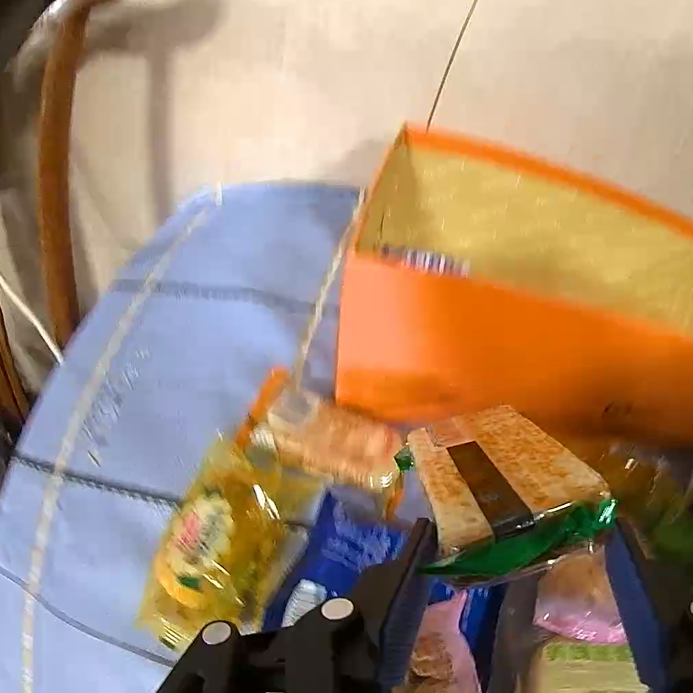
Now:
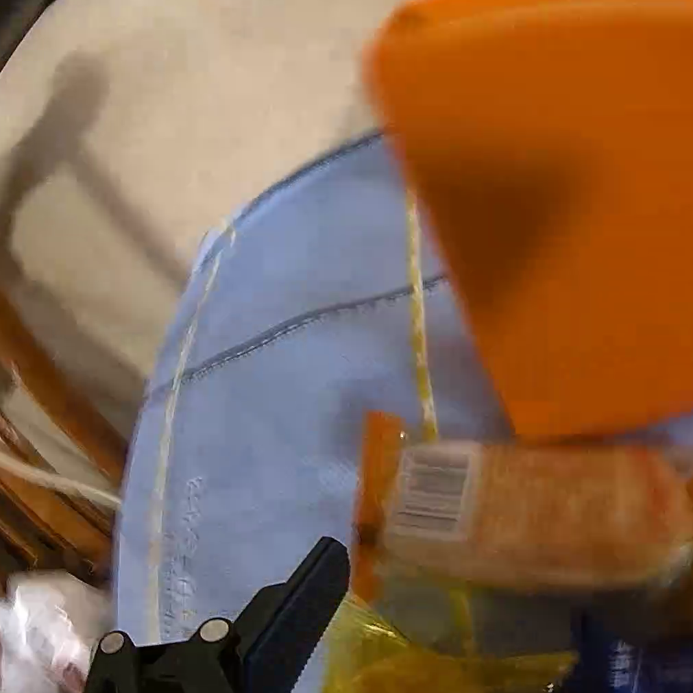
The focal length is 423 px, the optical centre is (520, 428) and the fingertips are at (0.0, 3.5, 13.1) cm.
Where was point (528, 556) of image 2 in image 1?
[324, 450]
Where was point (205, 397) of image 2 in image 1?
[167, 306]
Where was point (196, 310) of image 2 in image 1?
[175, 241]
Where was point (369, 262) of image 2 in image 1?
[297, 277]
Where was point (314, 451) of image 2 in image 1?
[231, 369]
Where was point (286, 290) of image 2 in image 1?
[240, 264]
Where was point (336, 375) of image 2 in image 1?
[256, 335]
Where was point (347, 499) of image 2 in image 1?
[242, 400]
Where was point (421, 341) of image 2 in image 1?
[308, 337]
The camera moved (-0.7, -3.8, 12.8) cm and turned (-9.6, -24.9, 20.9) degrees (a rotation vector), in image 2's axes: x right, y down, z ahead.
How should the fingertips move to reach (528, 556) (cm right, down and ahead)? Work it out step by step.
Same point in image 1: (324, 450)
Lens distortion: large, but it has little effect on this depth
Without the rotation = (324, 450) rotated by (9.6, 24.9, -20.9) degrees = (523, 411)
Disparity in y = 411 - 556 = -145 px
Pixels from centre = 411 - 428 = -17 px
Depth = (focal length × move down - pixels from centre × move ahead) / disparity = (423 × (-3.8) - (-17) × 12.8) / (-145) = (-1607.4 - (-217.6)) / (-145) = -1389.8 / (-145) = 9.6 cm
Right of the camera = (x - centre x) × depth / focal length = (528 - 520) × 9.6 / 423 = 0.2 cm
Down from the camera = (y - centre y) × depth / focal length = (556 - 428) × 9.6 / 423 = 2.9 cm
From the fingertips = (right, down, depth) - fingertips = (0.2, 2.9, 9.6) - (0.0, 3.5, 13.1) = (0.2, -0.6, -3.5) cm
Would closing now pinch that exact spot? maybe
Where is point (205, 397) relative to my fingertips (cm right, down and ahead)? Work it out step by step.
Same point in image 1: (167, 306)
Lens distortion: too large to triangulate
Depth ≈ 17.3 cm
Right of the camera ≈ -16.2 cm
Down from the camera ≈ -1.6 cm
From the fingertips = (right, down, depth) - fingertips = (-16.2, -1.6, 17.3) - (0.0, 3.5, 13.1) = (-16.2, -5.1, 4.2) cm
Would closing now pinch that exact spot? no
